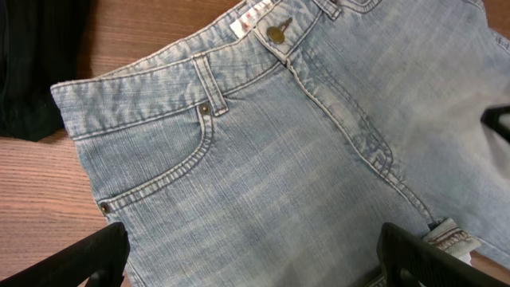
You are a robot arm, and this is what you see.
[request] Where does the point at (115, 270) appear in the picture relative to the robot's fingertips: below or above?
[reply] below
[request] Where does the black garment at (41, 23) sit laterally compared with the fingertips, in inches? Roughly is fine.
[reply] left by 6 inches
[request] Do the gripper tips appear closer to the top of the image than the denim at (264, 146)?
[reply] no
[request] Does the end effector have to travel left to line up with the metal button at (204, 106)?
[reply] yes
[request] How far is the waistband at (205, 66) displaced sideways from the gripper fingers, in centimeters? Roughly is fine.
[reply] left by 4 centimeters
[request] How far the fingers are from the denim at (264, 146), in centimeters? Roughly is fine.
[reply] roughly 14 centimeters
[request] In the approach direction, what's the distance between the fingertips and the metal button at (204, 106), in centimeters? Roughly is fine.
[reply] roughly 14 centimeters
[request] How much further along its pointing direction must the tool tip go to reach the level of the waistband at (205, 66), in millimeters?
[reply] roughly 155 millimeters
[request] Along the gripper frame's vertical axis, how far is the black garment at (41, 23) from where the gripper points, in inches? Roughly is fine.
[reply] up by 3 inches
